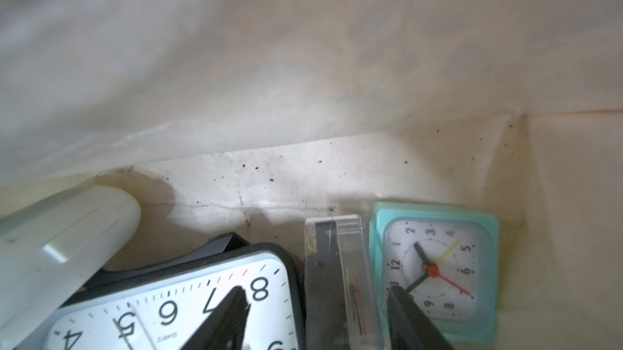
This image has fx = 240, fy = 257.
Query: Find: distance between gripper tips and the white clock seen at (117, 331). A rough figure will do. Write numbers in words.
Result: One hundred fifteen millimetres.
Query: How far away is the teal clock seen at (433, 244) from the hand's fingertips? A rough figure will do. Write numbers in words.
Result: Seventy-five millimetres.
